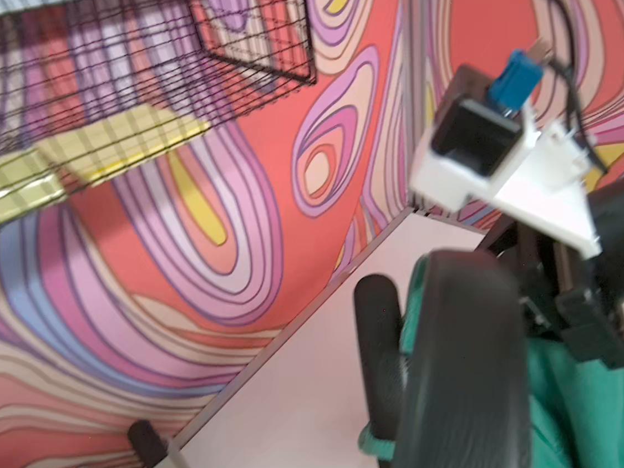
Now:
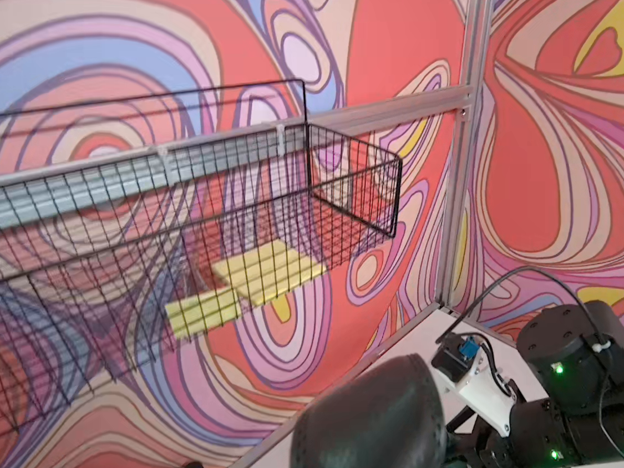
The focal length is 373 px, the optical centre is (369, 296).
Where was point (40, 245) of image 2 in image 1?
out of view
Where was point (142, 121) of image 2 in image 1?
out of view
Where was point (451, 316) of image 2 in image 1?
[429, 219]
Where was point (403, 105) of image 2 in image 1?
out of view
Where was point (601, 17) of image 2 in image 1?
out of view
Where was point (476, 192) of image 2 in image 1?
[438, 57]
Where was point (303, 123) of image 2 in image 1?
out of view
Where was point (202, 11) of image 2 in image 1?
out of view
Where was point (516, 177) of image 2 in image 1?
[483, 23]
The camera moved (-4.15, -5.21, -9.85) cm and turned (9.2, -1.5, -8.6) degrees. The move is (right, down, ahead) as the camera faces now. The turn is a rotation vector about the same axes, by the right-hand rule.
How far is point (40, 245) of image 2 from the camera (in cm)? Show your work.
Same point in image 1: out of view, so can't triangulate
Depth ≈ 34.3 cm
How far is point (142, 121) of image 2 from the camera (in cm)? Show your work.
Same point in image 1: out of view, so can't triangulate
Depth ≈ 36.9 cm
